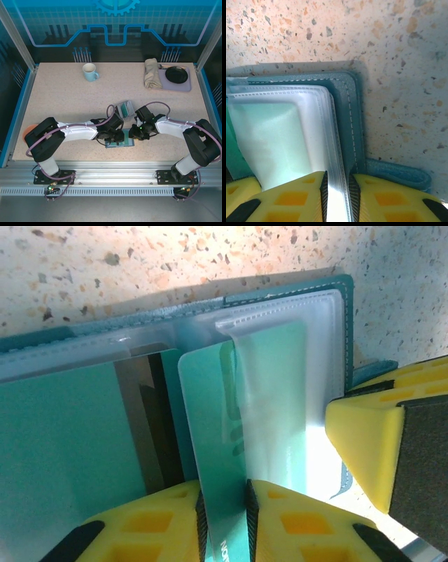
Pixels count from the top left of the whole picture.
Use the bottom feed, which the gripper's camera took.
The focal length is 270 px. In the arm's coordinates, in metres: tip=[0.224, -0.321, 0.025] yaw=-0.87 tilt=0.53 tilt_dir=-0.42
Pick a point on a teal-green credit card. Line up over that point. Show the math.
Teal-green credit card: pixel (216, 436)
Where the gripper would land: (227, 493)
Gap right in the picture ≈ -0.006 m
Gap up in the picture ≈ 0.024 m
Picture right, in the arm's axes = (cos(yaw), sin(yaw)) = (cos(-0.87), sin(-0.87)) = (0.645, -0.764)
Picture up, in the arm's axes = (-sin(yaw), cos(yaw)) = (0.764, 0.645)
Move = gap right × picture right + gap up × picture up = -0.006 × (0.645, -0.764) + 0.024 × (0.764, 0.645) = (0.014, 0.020) m
New position = tip + move = (0.224, -0.321) + (0.014, 0.020) = (0.238, -0.301) m
Distance to move = √(0.014² + 0.020²) = 0.024 m
Lined up to begin with (within 0.02 m)? 0.024 ≥ 0.02, so no
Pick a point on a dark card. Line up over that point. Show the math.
Dark card: pixel (150, 429)
Where the gripper would land: (227, 493)
Gap right in the picture ≈ -0.023 m
Gap up in the picture ≈ 0.026 m
Picture right, in the arm's axes = (cos(yaw), sin(yaw)) = (cos(-0.87), sin(-0.87)) = (0.645, -0.764)
Picture up, in the arm's axes = (-sin(yaw), cos(yaw)) = (0.764, 0.645)
Move = gap right × picture right + gap up × picture up = -0.023 × (0.645, -0.764) + 0.026 × (0.764, 0.645) = (0.005, 0.034) m
New position = tip + move = (0.224, -0.321) + (0.005, 0.034) = (0.229, -0.287) m
Distance to move = √(0.005² + 0.034²) = 0.034 m
Lined up to begin with (within 0.02 m)? 0.034 ≥ 0.02, so no
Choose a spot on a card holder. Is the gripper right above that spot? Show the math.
Card holder: pixel (293, 290)
Where the gripper would land: (227, 493)
Gap right in the picture ≈ 0.033 m
Gap up in the picture ≈ 0.068 m
Picture right, in the arm's axes = (cos(yaw), sin(yaw)) = (cos(-0.87), sin(-0.87)) = (0.645, -0.764)
Picture up, in the arm's axes = (-sin(yaw), cos(yaw)) = (0.764, 0.645)
Move = gap right × picture right + gap up × picture up = 0.033 × (0.645, -0.764) + 0.068 × (0.764, 0.645) = (0.073, 0.019) m
New position = tip + move = (0.224, -0.321) + (0.073, 0.019) = (0.297, -0.302) m
Distance to move = √(0.073² + 0.019²) = 0.075 m
Lined up (within 0.02 m)? 0.075 ≥ 0.02, so no
